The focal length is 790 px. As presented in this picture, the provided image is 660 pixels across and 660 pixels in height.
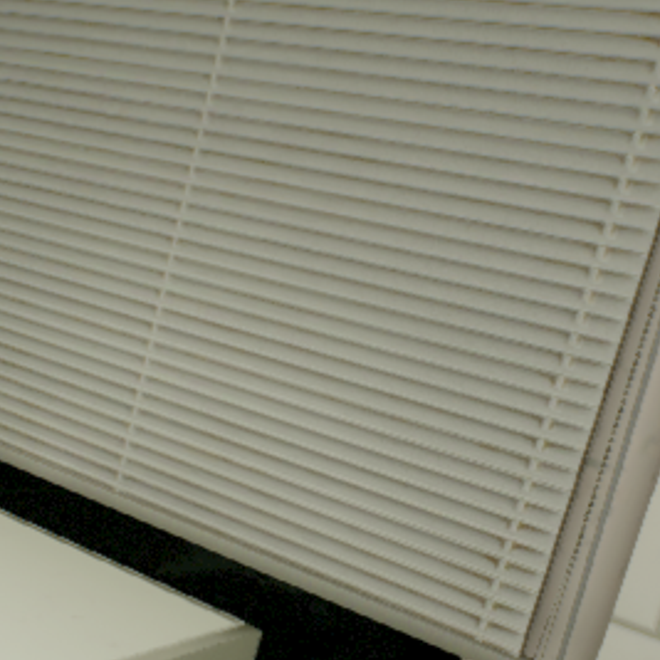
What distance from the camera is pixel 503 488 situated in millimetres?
887

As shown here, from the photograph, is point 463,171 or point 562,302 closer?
point 562,302

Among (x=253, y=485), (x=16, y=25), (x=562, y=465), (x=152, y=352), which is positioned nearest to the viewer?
(x=562, y=465)

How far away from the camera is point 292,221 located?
3.54 ft

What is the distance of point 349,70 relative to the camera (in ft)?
3.53

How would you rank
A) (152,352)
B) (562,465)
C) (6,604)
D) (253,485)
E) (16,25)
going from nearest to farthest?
(6,604) < (562,465) < (253,485) < (152,352) < (16,25)

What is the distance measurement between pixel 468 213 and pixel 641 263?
0.69 ft

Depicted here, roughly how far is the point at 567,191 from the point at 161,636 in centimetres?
64

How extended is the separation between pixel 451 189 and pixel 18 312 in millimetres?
713

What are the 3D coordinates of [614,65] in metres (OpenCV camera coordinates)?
(0.31, -0.28, 0.91)

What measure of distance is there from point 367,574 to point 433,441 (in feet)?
0.62

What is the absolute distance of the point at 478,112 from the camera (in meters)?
0.98

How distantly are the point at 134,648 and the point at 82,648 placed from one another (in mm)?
45

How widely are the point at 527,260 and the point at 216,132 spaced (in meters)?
0.48

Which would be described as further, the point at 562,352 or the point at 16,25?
the point at 16,25

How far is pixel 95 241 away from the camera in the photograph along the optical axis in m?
1.24

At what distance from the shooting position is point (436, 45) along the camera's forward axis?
3.35 feet

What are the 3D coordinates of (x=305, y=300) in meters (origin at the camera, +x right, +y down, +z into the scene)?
(-0.03, -0.03, 1.05)

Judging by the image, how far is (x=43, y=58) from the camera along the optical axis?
1.34 meters

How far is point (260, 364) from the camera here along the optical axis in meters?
1.07

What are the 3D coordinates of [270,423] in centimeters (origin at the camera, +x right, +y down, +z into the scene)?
(-8, 13, 105)

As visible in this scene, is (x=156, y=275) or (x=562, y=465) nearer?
(x=562, y=465)

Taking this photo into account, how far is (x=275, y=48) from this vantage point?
3.72ft
